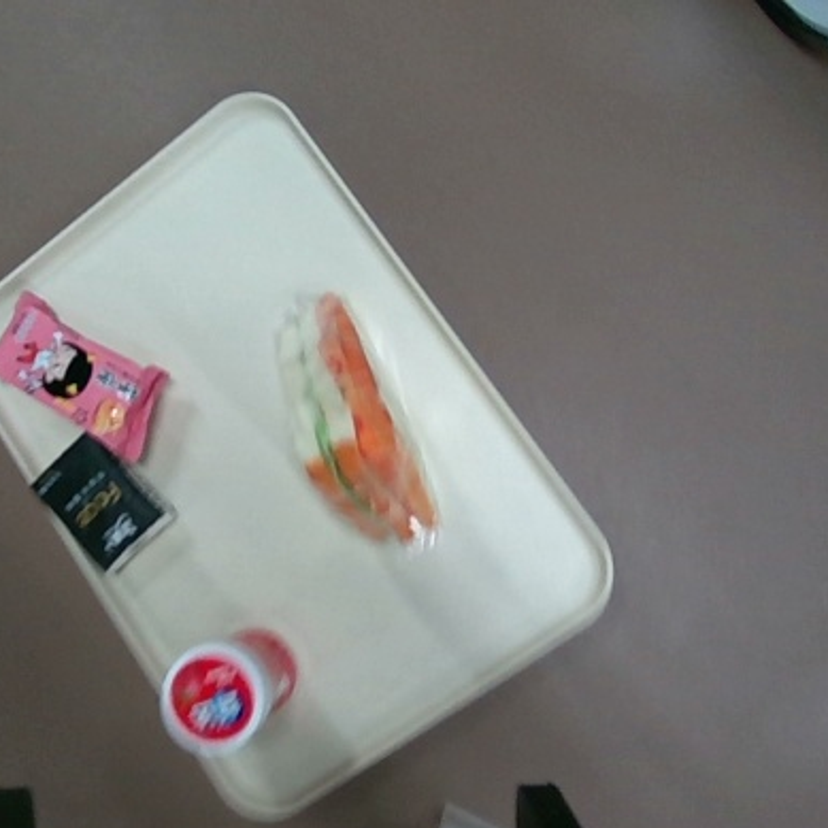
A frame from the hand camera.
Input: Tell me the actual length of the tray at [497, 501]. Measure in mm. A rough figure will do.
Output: approx. 381 mm
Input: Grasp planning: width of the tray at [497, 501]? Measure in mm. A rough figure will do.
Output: approx. 271 mm
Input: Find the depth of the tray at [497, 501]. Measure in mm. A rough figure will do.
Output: approx. 473 mm
